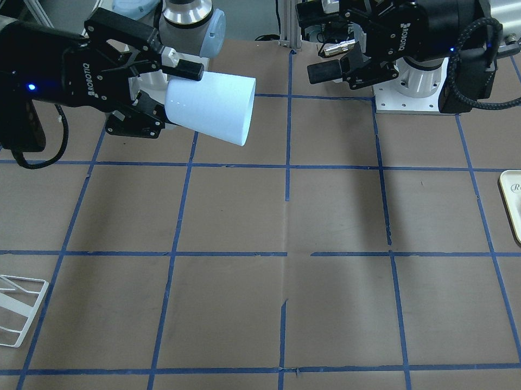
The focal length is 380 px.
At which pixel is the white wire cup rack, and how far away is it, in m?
(0, 312), 0.753 m
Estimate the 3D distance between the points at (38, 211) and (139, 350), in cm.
42.0
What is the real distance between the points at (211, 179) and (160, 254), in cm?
21.7
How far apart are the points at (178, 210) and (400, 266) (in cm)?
53.3
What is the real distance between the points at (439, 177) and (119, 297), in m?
0.798
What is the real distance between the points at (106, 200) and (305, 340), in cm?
57.5
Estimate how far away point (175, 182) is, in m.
0.935
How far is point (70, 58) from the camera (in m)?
0.360
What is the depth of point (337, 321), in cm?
78.5
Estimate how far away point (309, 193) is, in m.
0.937
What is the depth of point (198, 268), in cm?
82.9
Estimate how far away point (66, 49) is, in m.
0.357
